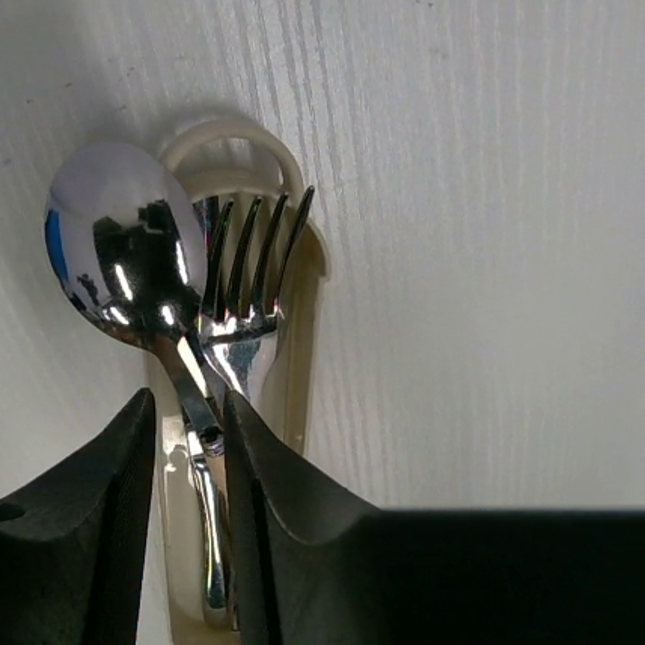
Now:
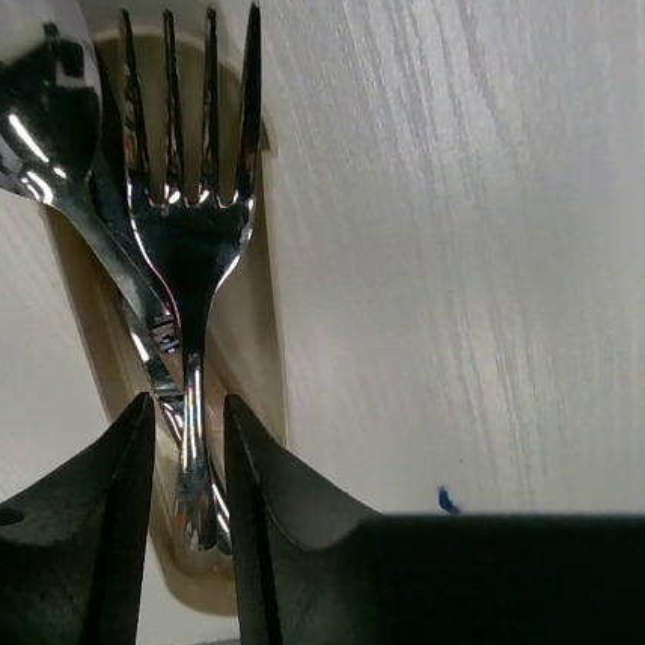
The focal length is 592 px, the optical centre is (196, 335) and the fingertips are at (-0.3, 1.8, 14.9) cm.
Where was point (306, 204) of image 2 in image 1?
[345, 315]
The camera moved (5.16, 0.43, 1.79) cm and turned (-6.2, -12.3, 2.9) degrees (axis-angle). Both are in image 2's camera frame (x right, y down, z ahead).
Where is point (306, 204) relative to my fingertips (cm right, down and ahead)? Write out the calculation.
Same point in image 1: (345, 315)
Lens distortion: small
Without the rotation = (345, 315) rotated by (6.2, 12.3, -2.9) degrees = (490, 234)
Shift in x = 490 - 306 = 184 px
Pixels from centre = 490 - 196 = 294 px
Depth = (focal length * move right - pixels from centre * move ahead) / shift = (592 * 5.16 - 294 * 1.79) / 184 = (3054.72 - 526.26) / 184 = 2528.46 / 184 = 13.7 cm
Right of the camera = (x - centre x) * depth / focal length = (306 - 196) * 13.7 / 592 = 2.5 cm
Down from the camera = (y - centre y) * depth / focal length = (204 - 335) * 13.7 / 592 = -3.0 cm
Offset = (right, down, depth) - fingertips = (2.5, -3.0, 13.7) - (-0.3, 1.8, 14.9) = (2.8, -4.8, -1.2) cm
Would the fingertips close on that exact spot? no
